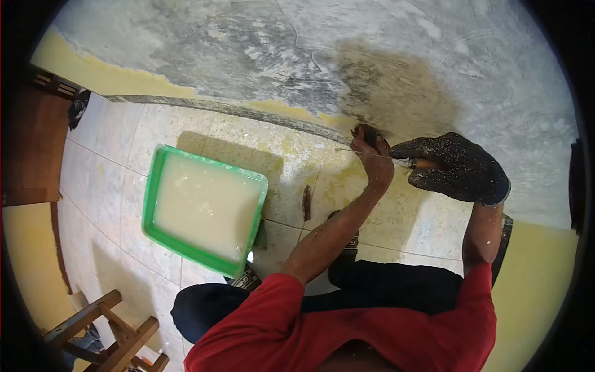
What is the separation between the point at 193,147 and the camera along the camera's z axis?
0.587 meters

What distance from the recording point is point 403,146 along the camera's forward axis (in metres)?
0.198

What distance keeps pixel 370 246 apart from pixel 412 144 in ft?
1.654

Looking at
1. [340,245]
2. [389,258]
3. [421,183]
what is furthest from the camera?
[389,258]

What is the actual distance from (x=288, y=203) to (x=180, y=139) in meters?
0.452

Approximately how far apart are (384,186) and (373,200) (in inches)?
1.42

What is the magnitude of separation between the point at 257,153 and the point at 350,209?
1.156 ft

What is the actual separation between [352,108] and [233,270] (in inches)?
19.52

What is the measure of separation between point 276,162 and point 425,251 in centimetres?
66.9

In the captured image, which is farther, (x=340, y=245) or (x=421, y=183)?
(x=340, y=245)

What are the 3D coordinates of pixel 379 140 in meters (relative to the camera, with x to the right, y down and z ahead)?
(0.192, -0.103, 0.384)

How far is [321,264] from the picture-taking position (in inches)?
13.10

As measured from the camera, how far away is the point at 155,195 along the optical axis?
1.658ft

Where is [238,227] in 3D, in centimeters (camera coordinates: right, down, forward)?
(-16.0, 11.8, 52.5)

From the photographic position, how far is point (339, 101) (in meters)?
0.319

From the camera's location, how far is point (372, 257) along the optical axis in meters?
0.609

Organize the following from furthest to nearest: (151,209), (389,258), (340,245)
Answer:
(389,258), (151,209), (340,245)

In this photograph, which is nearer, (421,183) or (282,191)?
(421,183)

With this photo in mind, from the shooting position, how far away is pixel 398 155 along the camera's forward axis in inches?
8.18

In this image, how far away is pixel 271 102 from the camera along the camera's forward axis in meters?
0.423

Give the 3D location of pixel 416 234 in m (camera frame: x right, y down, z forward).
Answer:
(0.465, 0.183, 0.594)

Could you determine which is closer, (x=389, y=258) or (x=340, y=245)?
(x=340, y=245)

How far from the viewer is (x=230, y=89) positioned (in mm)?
385
